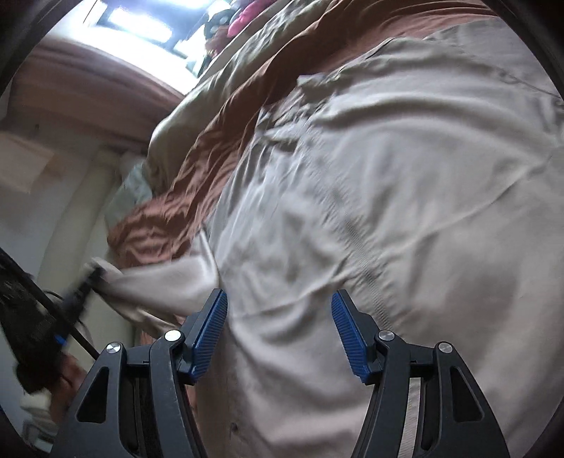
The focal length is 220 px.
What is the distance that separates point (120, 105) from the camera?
0.891 m

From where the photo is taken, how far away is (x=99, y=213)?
0.965m

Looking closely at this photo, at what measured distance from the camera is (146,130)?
3.605 ft

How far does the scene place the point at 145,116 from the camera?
1019 mm
